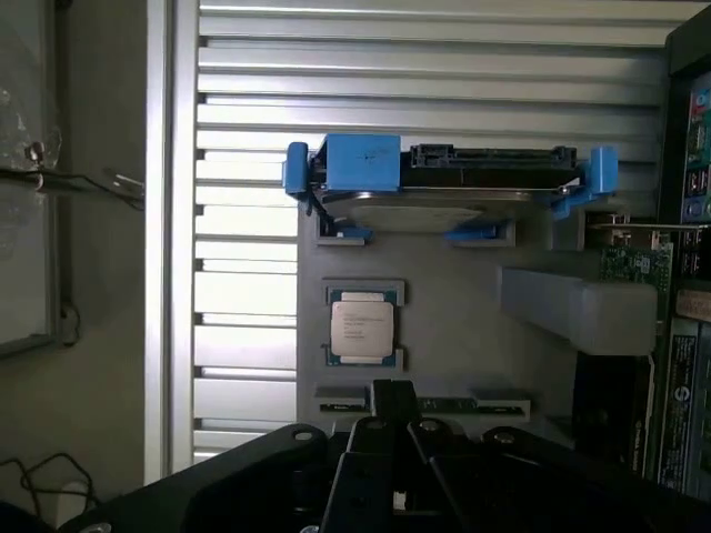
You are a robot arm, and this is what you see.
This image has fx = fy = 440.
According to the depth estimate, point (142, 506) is 7.6 cm from the camera.
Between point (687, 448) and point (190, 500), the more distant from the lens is point (687, 448).
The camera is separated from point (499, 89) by 30.6 cm.
